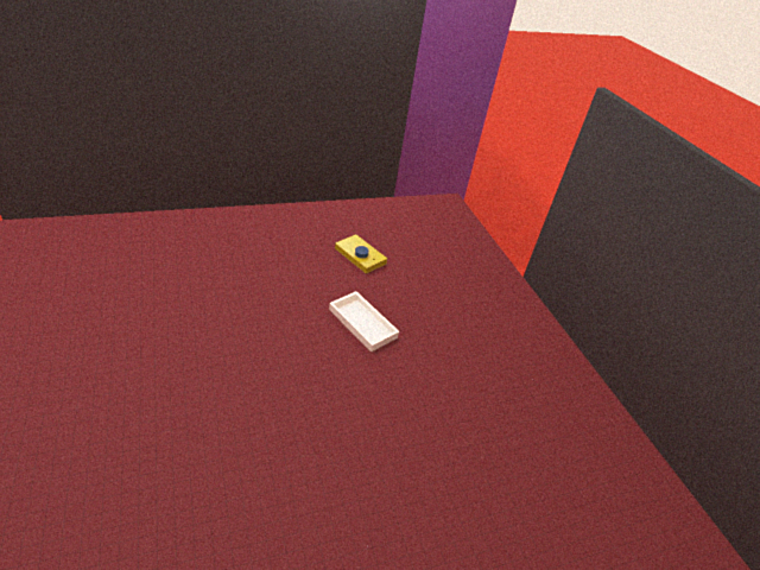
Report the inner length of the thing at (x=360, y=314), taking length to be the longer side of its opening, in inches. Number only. 4
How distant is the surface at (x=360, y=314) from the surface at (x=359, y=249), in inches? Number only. 5
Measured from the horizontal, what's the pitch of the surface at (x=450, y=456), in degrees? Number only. 0
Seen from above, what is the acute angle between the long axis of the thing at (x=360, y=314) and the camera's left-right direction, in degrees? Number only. 50
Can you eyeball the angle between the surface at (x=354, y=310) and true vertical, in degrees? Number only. 90
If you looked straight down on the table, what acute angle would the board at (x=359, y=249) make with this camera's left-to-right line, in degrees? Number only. 47
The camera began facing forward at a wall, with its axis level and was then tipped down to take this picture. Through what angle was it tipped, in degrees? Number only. 40
